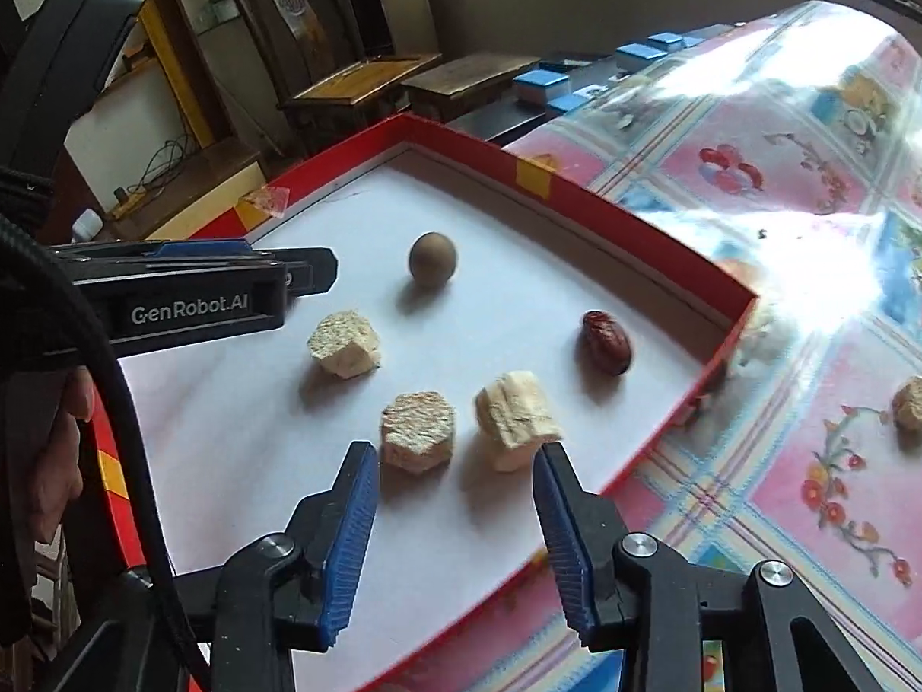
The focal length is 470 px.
Which of the two, the brown round fruit at column 434, row 256 or the beige round chunk at column 417, row 424, is further from the camera?
[A] the beige round chunk
[B] the brown round fruit
[B] the brown round fruit
gripper aperture needed for the beige round chunk at column 417, row 424?
[A] 20.5 cm
[B] 10.3 cm
[C] 5.2 cm
[D] 2.6 cm
[D] 2.6 cm
Distance, the beige round chunk at column 417, row 424 to the brown round fruit at column 434, row 256?
[A] 13.0 cm
[B] 8.6 cm
[B] 8.6 cm
